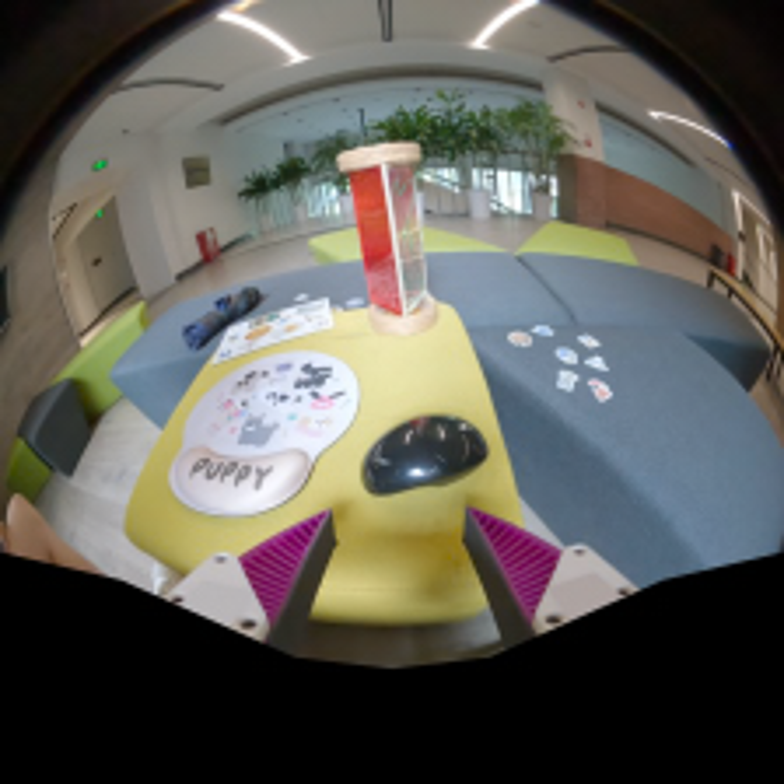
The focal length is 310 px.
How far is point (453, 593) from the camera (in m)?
0.176
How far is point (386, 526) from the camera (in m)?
0.213
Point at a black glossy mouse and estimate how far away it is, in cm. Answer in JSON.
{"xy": [425, 449], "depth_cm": 23.0}
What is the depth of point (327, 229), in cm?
415.3
